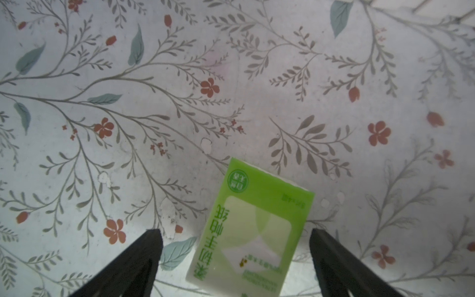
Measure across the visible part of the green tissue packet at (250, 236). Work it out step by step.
Real size ≈ 5.3 cm
Edge pixels: (207, 220), (293, 252)
Size in the image = sqrt((293 - 207)^2 + (252 - 220)^2) = 92 px
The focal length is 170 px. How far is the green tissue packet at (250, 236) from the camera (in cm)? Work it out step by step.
Depth = focal length * real size / size in the image = 170 * 5.3 / 92 = 9.8 cm
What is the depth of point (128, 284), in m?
0.071
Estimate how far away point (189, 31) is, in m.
0.135
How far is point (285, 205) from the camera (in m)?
0.099
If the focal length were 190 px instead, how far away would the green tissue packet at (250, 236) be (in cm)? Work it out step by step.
Depth = focal length * real size / size in the image = 190 * 5.3 / 92 = 10.9 cm
